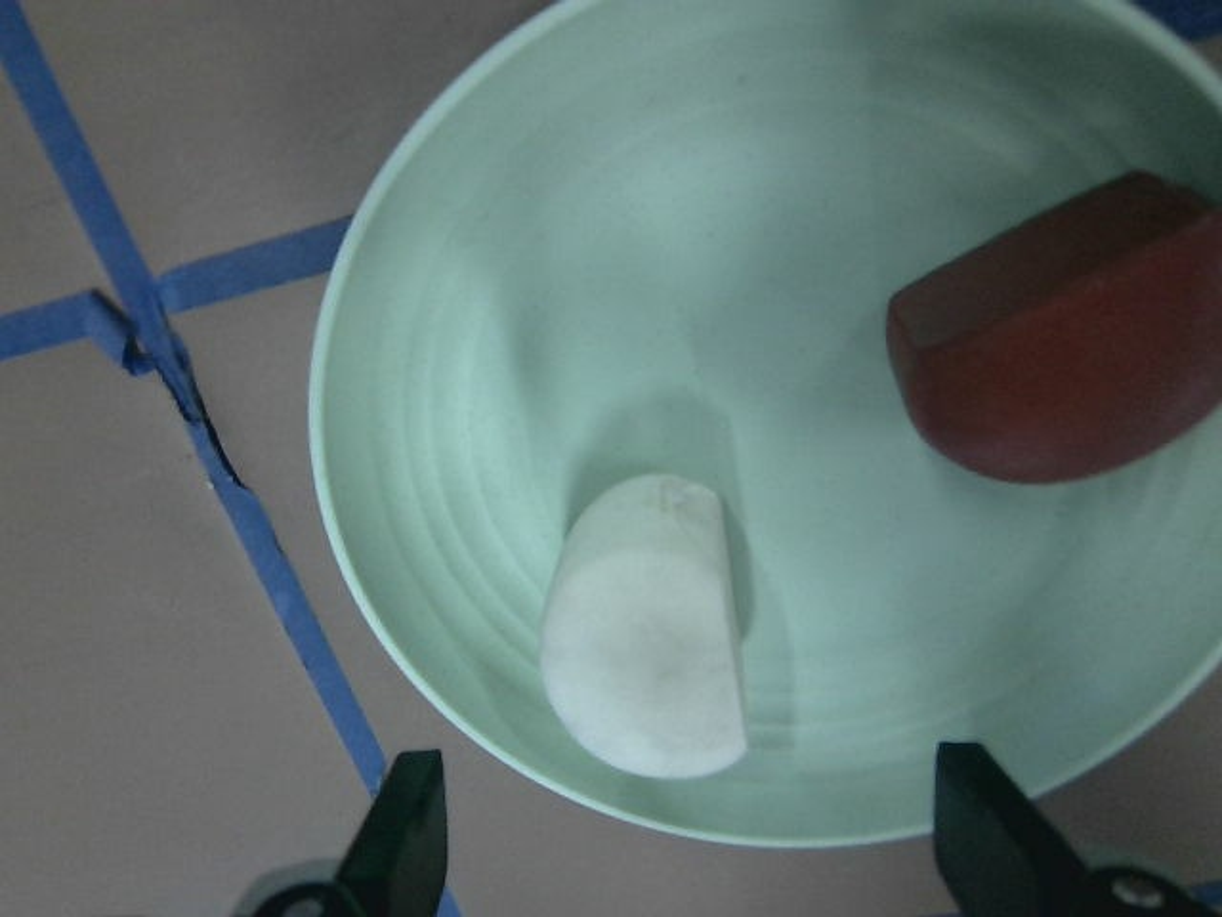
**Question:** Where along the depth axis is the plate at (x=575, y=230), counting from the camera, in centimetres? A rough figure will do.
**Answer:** 18 cm

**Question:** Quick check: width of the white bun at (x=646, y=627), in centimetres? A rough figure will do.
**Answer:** 4 cm

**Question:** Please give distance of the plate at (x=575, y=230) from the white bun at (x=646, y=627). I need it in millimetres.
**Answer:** 81 mm

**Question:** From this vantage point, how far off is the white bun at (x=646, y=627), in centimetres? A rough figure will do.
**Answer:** 18 cm

